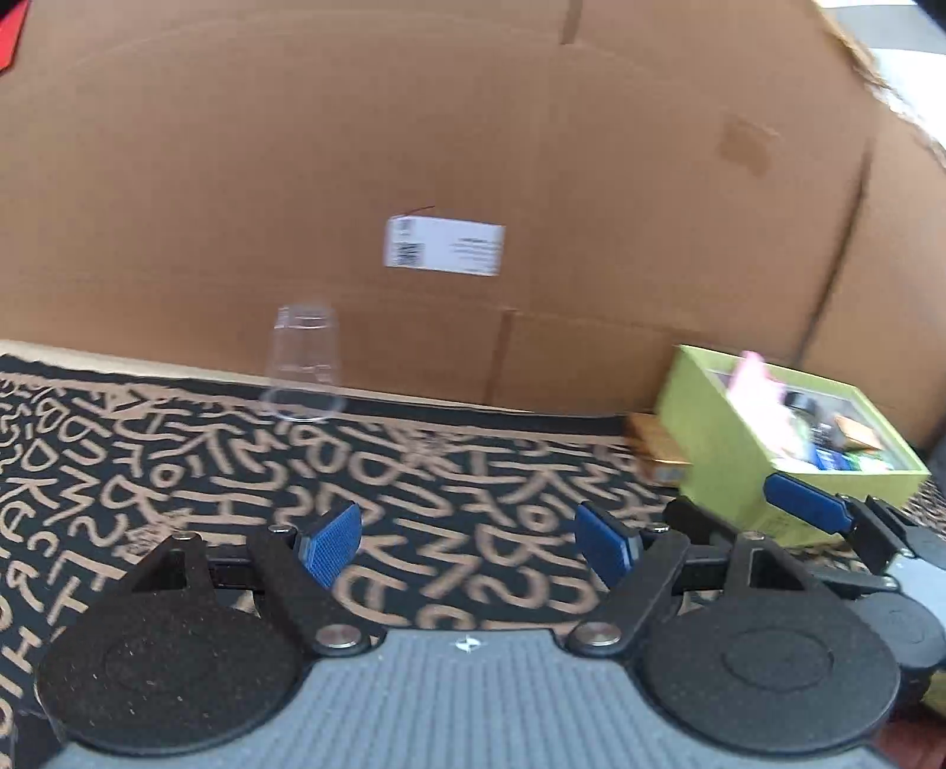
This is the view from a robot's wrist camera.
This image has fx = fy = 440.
To push the green box at column 710, row 426 out of the shot without it ever being centred, should the camera turn right or left?

left

Which half of the picture (left or right) would you mask so that the part of the small brown box at column 657, row 456 disappears?

right

